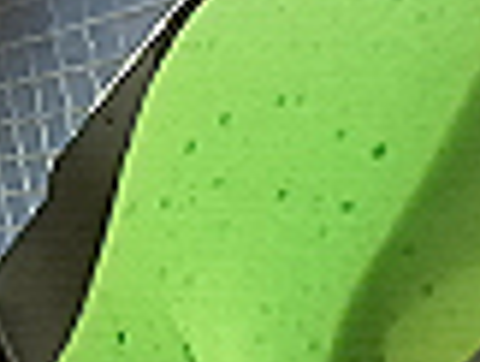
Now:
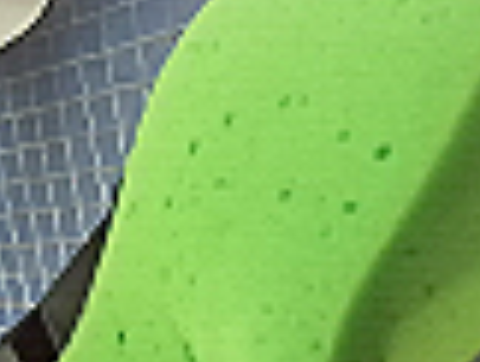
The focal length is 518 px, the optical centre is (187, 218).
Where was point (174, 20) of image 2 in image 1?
[121, 3]
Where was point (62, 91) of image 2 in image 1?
[8, 73]
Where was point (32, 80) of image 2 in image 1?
out of view
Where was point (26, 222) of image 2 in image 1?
out of view
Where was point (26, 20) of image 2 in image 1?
out of view
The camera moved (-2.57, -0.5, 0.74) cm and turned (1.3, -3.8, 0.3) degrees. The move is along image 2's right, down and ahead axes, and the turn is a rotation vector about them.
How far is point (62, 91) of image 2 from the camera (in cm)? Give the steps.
In image 1: (8, 73)
Lens distortion: small
Without the rotation = (8, 73) rotated by (-1.3, 3.8, -0.3) degrees = (46, 89)
Shift in x = 46 - 62 = -16 px
Pixels from centre = 46 - 187 = -141 px
Depth = (focal length * move right - pixels from centre * move ahead) / shift = (518 * (-2.57) - (-141) * 0.74) / (-16) = (-1331.26 - (-104.34)) / (-16) = -1226.92 / (-16) = 76.7 cm
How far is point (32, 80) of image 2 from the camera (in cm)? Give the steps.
In image 1: out of view, so can't triangulate
Depth by eye: about 79.0 cm
